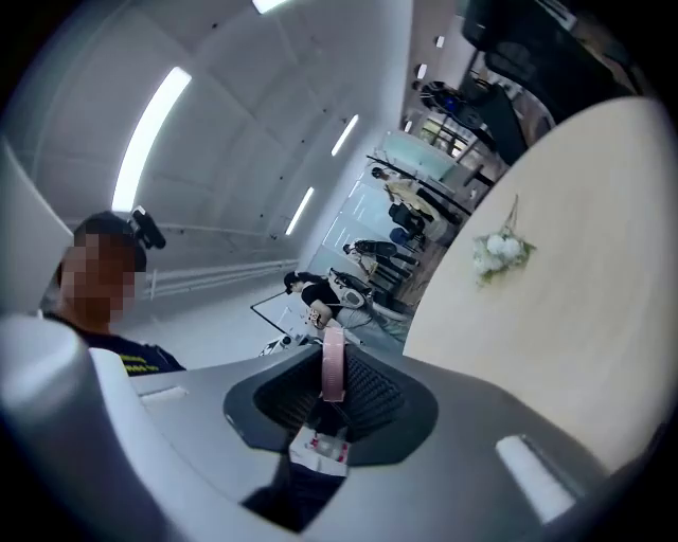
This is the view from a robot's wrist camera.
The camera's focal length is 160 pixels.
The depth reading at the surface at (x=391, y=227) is 13.8 ft.
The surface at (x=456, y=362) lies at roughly 1.0 ft from the camera.
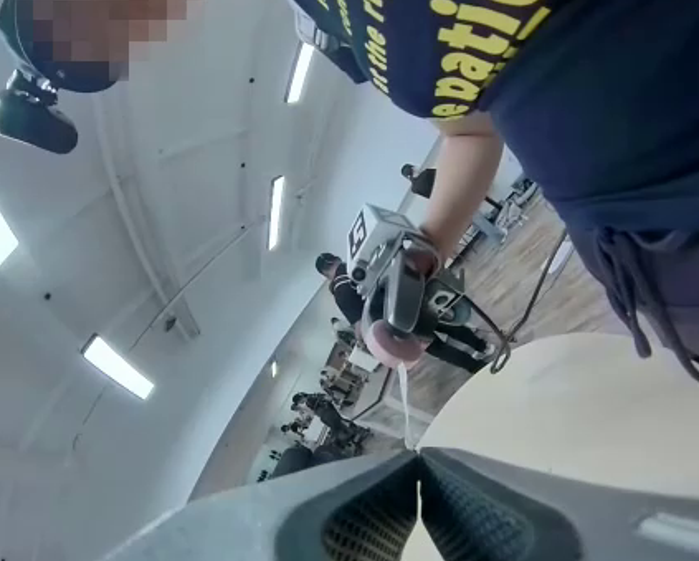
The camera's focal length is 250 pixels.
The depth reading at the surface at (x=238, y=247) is 14.0 ft.
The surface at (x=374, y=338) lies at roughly 0.7 ft from the camera.
